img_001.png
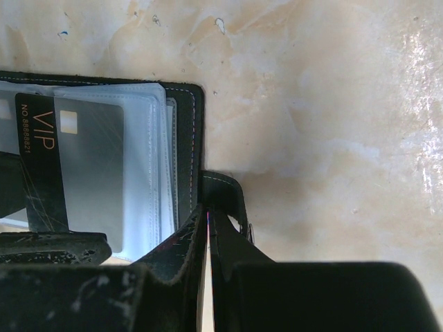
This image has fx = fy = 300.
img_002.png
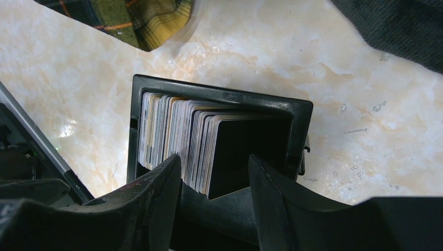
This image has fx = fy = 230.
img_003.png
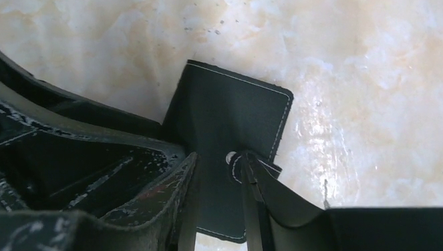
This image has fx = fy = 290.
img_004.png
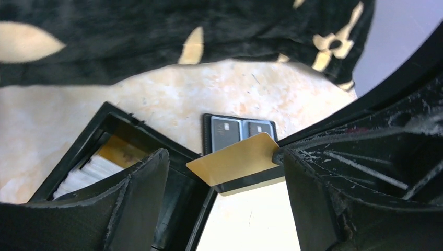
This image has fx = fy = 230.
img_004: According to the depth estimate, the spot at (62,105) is 0.271 m from the camera.
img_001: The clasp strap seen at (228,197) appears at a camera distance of 0.145 m.
